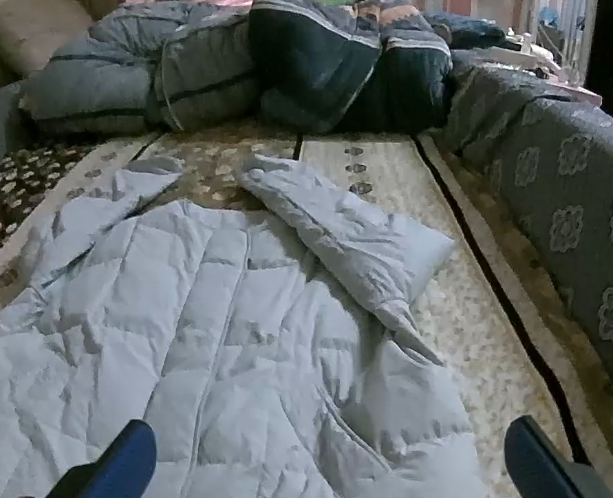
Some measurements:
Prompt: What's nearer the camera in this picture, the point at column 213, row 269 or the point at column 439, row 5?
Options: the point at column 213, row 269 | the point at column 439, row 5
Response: the point at column 213, row 269

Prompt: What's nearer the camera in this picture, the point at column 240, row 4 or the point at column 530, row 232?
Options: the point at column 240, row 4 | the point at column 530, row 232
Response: the point at column 530, row 232

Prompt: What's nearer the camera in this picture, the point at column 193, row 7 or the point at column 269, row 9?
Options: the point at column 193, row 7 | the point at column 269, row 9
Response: the point at column 269, row 9

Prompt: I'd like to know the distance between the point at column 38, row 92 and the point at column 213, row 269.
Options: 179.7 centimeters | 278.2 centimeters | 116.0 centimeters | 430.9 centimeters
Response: 116.0 centimeters

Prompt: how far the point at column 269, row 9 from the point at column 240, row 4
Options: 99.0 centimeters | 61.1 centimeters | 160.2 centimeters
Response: 99.0 centimeters

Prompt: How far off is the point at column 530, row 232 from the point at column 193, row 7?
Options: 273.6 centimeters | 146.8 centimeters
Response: 146.8 centimeters

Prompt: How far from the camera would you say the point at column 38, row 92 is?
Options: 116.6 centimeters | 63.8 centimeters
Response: 116.6 centimeters

